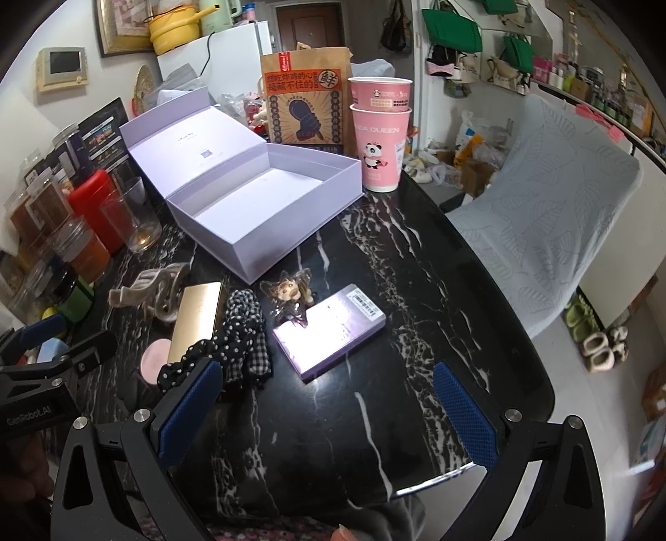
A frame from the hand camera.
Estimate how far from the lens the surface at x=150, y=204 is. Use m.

approx. 0.331 m

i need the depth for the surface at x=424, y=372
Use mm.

approx. 198 mm

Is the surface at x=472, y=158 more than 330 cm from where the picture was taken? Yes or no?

no

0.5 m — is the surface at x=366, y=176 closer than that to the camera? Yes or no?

yes

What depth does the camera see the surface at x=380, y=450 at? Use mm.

approx. 161 mm

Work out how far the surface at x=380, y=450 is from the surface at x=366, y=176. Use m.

approx. 0.349 m

